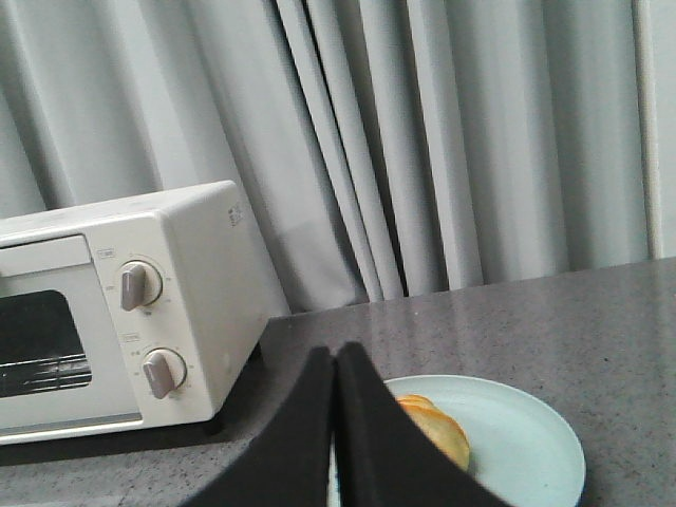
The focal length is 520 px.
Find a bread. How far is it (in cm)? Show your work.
Position in the image: (439, 427)
Endpoints: (407, 395), (469, 457)
Size in pixels = √((469 - 407)² + (457 - 395)²) = 88 px
Real size ≈ 6.3 cm
Distance = focal length · real size / size in pixels = 520 · 6.3 / 88 = 37.2 cm
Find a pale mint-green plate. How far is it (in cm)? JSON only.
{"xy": [526, 456], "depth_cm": 35.5}
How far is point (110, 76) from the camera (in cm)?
70.6
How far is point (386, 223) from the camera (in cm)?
71.5
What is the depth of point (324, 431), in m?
0.08
